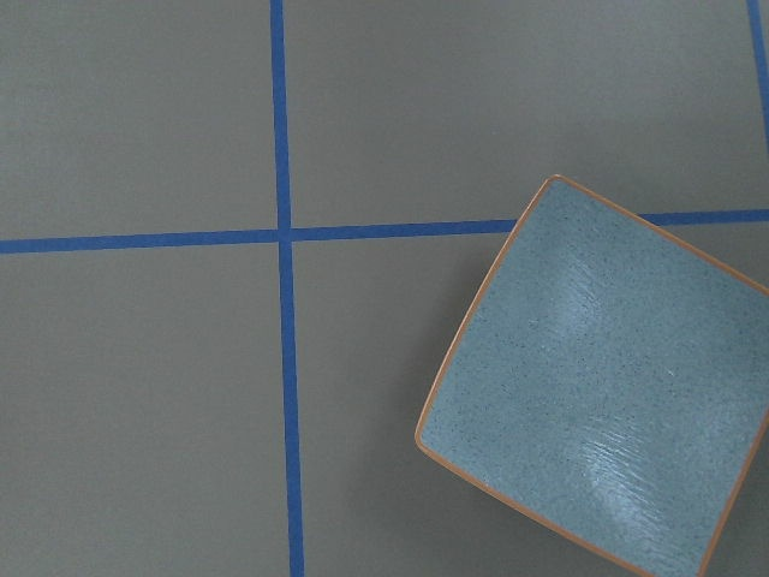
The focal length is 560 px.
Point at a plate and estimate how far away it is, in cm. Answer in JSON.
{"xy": [601, 397], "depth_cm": 38.5}
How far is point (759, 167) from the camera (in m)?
0.46
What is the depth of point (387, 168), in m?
0.44
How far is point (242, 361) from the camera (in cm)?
41.7
